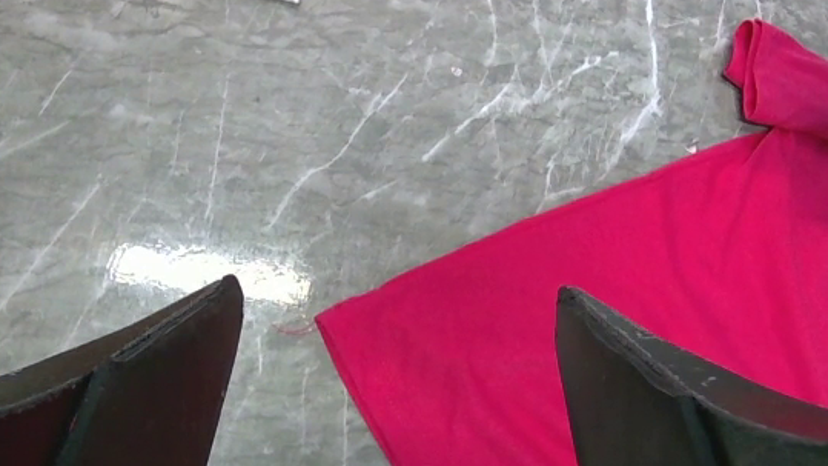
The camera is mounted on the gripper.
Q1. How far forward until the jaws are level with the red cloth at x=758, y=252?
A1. 169 millimeters.

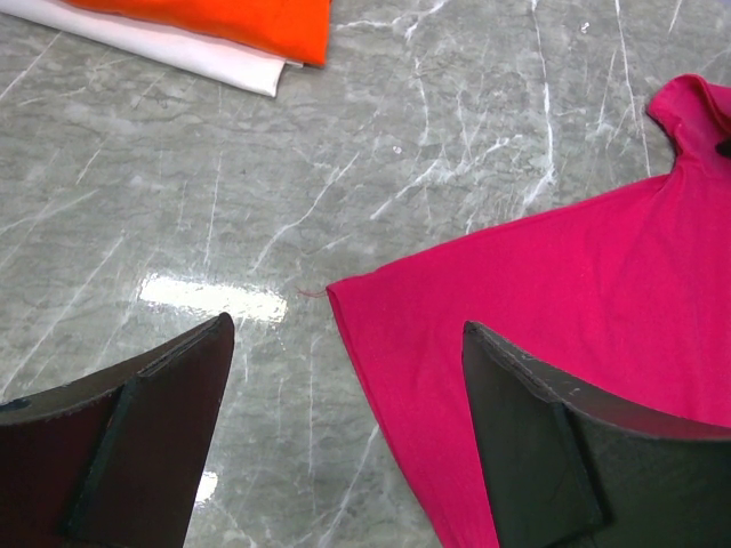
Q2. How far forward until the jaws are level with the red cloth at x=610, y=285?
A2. 166 millimeters.

